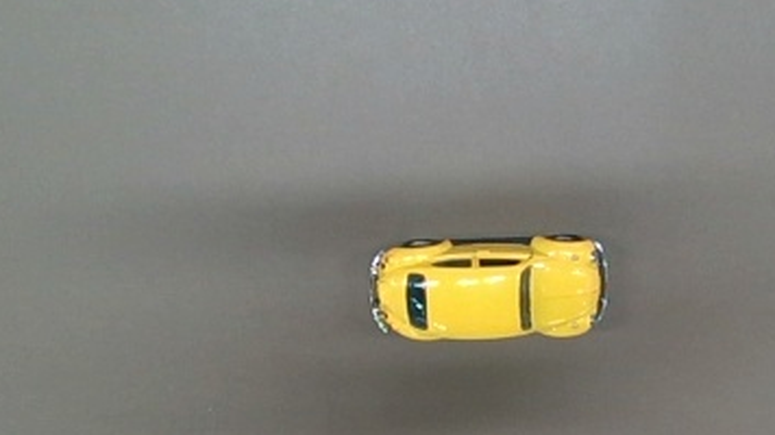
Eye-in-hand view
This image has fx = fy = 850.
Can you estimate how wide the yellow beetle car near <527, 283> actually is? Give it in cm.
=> ~4.7cm
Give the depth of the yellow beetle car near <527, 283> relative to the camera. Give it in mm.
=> ~382mm
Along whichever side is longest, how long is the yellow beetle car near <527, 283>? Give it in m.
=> ~0.110m
